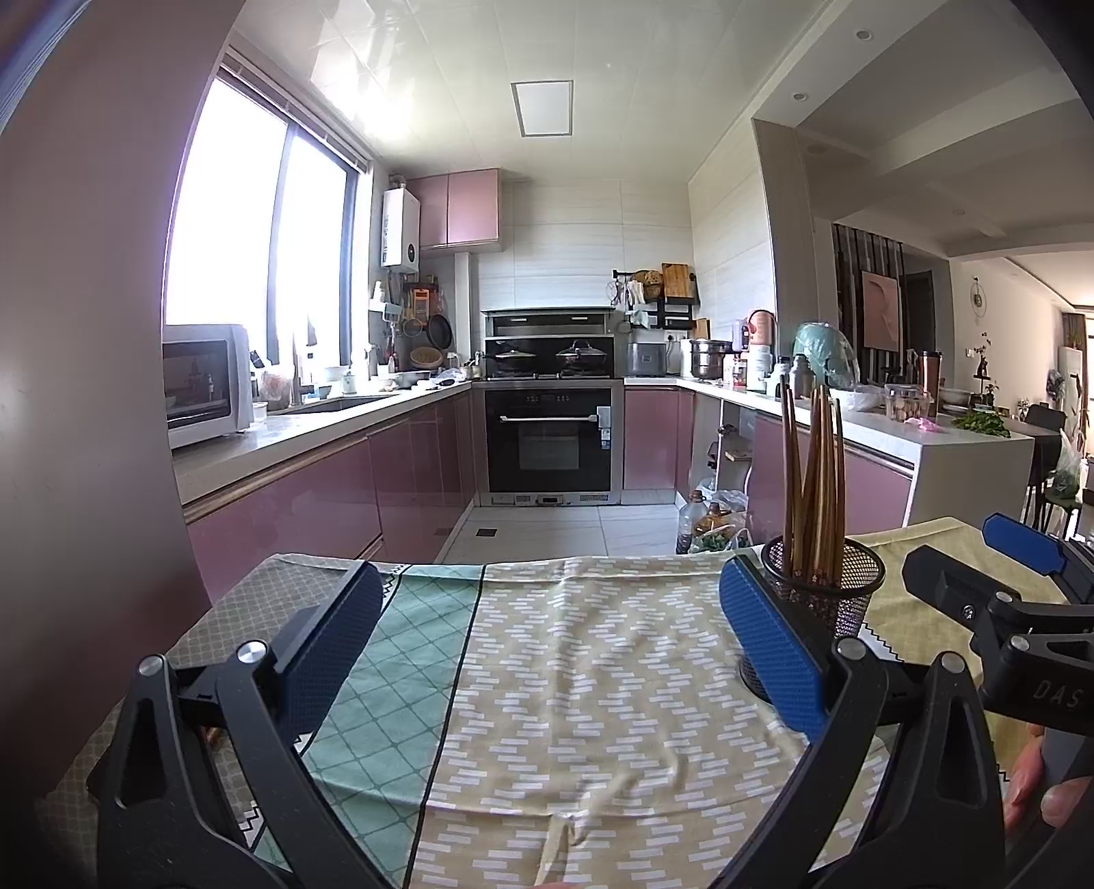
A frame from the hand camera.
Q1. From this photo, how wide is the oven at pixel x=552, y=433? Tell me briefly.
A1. 82.6 centimeters wide.

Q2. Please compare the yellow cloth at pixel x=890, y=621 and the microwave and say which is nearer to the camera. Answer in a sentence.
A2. That's the yellow cloth.

